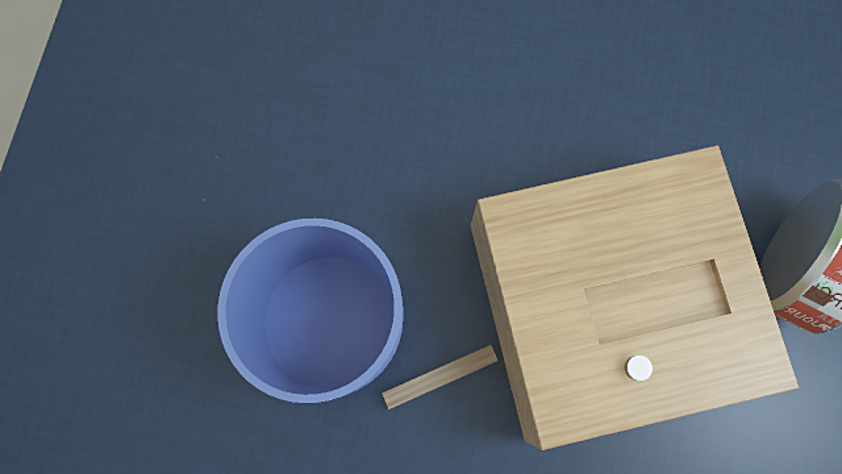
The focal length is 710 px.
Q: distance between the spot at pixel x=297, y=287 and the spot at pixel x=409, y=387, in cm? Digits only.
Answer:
9
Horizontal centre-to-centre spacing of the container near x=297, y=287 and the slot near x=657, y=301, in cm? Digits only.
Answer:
18
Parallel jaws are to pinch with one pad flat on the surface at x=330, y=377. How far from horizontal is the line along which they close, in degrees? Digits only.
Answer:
90
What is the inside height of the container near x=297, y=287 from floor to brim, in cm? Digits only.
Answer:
8
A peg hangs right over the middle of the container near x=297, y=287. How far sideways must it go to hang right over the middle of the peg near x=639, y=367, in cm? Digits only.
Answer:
17
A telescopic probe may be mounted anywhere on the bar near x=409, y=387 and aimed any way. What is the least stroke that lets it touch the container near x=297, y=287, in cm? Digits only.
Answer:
1
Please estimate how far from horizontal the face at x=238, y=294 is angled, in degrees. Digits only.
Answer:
89
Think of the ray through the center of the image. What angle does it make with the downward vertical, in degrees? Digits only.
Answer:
12
